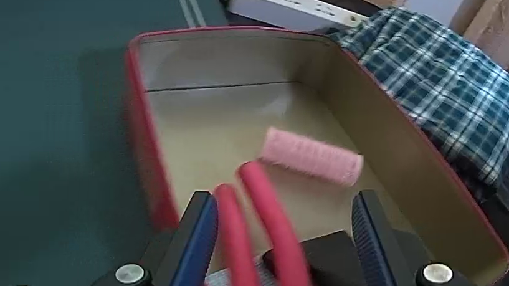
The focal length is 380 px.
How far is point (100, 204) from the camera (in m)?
0.210
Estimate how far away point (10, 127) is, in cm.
22.1
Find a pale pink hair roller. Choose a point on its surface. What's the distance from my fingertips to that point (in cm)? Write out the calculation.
Where the fingertips would meet: pixel (284, 200), depth: about 13.1 cm
Pale pink hair roller: pixel (313, 158), depth: about 26.6 cm
Forward = object depth - fingertip depth = 26.6 - 13.1 = 13.5 cm
Right of the fingertips: about 2.0 cm
Down from the fingertips: about 0.6 cm
Straight-line distance = sqrt(forward^2 + right^2 + down^2) = sqrt(13.5^2 + 2.0^2 + 0.6^2) = 13.7 cm
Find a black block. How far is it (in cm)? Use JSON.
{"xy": [335, 280], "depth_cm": 18.1}
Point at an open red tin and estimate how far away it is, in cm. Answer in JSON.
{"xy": [142, 111], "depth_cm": 20.5}
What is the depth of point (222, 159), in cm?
26.6
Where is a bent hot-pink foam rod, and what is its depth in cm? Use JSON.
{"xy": [296, 285], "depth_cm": 16.7}
